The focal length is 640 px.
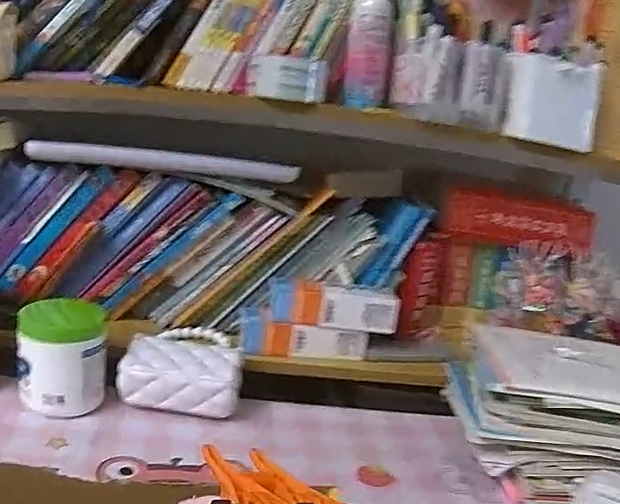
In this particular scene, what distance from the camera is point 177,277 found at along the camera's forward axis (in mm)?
795

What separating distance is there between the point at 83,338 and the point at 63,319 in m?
0.034

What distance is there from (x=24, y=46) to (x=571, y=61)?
621 mm

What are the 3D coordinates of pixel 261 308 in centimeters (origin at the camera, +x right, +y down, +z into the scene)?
(-5.9, 6.8, 78.9)

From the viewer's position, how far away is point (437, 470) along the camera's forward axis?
63.5cm

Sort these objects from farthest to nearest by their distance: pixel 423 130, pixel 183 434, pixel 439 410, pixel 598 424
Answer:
pixel 439 410
pixel 423 130
pixel 183 434
pixel 598 424

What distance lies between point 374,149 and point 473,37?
0.236 meters

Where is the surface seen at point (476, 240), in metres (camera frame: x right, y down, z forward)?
(0.218, -0.019, 0.844)

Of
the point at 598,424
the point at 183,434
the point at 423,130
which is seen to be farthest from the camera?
the point at 423,130

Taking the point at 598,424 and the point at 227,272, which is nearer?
the point at 598,424

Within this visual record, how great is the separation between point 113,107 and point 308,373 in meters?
0.404

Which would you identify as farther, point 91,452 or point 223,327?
point 223,327

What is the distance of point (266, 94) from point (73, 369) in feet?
1.136

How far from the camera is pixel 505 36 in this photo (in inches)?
27.06

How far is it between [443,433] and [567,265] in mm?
287

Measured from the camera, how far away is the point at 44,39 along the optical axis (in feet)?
2.224

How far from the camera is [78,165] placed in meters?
0.759

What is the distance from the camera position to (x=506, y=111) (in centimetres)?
70.8

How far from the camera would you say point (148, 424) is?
2.109 ft

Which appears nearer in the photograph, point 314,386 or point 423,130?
point 423,130

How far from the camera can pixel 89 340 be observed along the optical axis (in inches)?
24.57

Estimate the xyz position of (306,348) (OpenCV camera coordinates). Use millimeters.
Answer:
(-3, 113, 766)

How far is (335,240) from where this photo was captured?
80.5 cm
